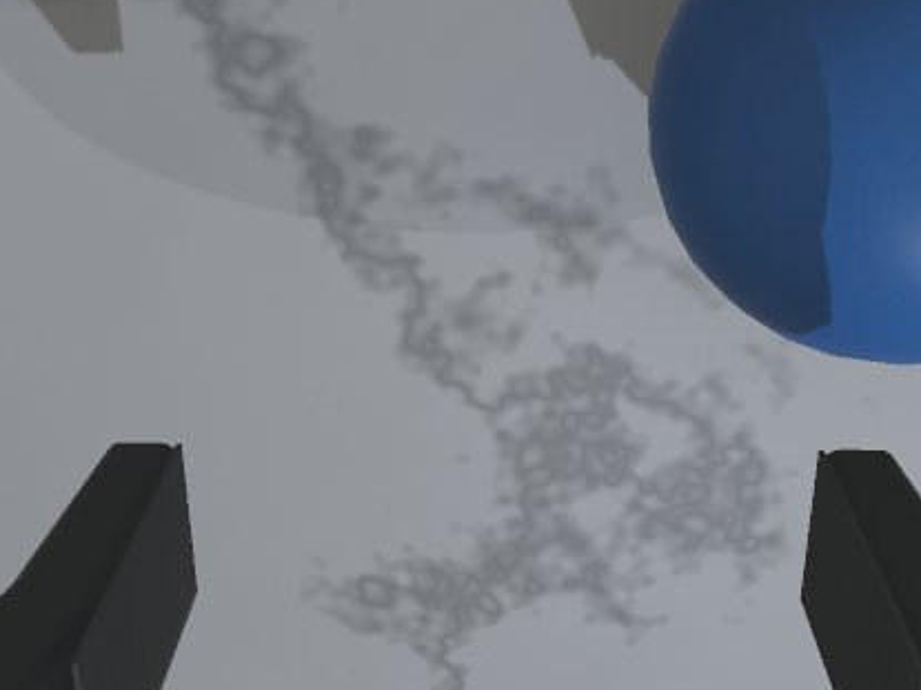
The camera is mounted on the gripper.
gripper axis vs the ball at 911,116: inside 28 millimetres? No.
How far ahead, along the approach direction, is the ball at 911,116 from the gripper fingers (mm)? ~9 millimetres.
Compute the x-y correction (gripper frame, no approach) needed to point the gripper at the spot at 229,249. Use mm. Left by 48 millimetres / up by 3 millimetres.
what depth is the spot at 229,249 at
Use mm. ~206 millimetres.
